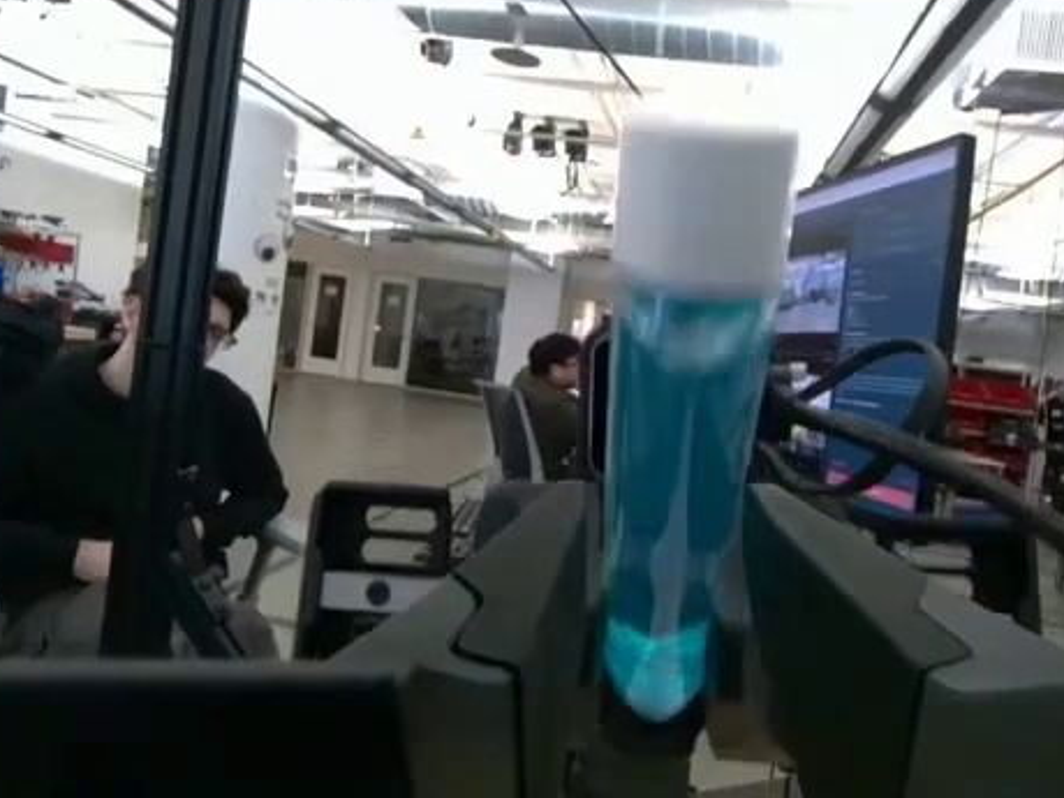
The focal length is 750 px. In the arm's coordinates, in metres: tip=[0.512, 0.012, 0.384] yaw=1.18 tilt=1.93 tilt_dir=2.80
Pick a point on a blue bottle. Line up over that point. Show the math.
Blue bottle: at (704, 204)
Where the gripper would land: (656, 592)
Error right in the picture ≈ -0.004 m
Error up in the picture ≈ -0.025 m (as if seen from straight overhead; perspective puts the point's pixel above the landing spot)
Picture right, in the arm's axes = (cos(yaw), sin(yaw)) = (cos(1.18), sin(1.18)) = (0.381, 0.925)
Picture up, in the arm's axes = (-sin(yaw), cos(yaw)) = (-0.925, 0.381)
Move = error right × picture right + error up × picture up = -0.004 × (0.381, 0.925) + (-0.025) × (-0.925, 0.381) = (0.022, -0.013) m
Target = tip + move = (0.512, 0.012) + (0.022, -0.013) = (0.534, -0.001) m
Length of the move = √(0.022² + (-0.013)²) = 0.026 m
Already lined up (within 0.02 m)? 0.026 ≥ 0.02, so no
